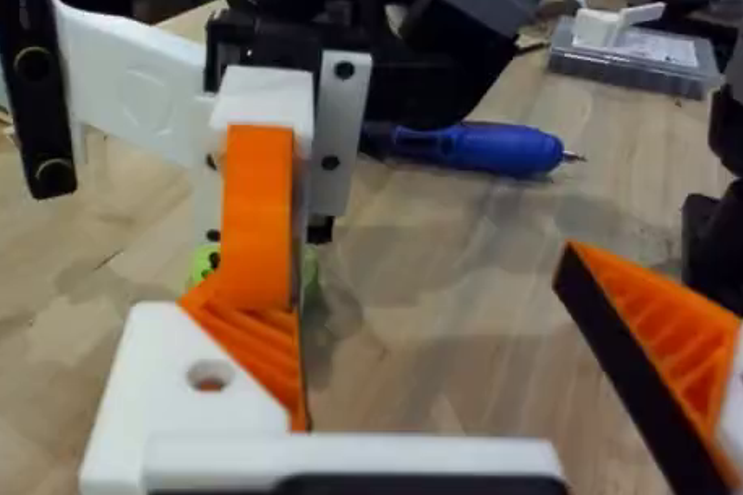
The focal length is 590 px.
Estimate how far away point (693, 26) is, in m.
1.04
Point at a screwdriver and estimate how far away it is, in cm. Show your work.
Position in the image: (471, 142)
Endpoints: (468, 169), (472, 123)
Size in pixels = √((472 - 468)² + (169 - 123)²) = 46 px
True size ≈ 4.4 cm
Distance = focal length × true size / size in pixels = 590 × 4.4 / 46 = 56.4 cm
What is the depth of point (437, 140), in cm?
55.4
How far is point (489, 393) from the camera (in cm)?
36.0
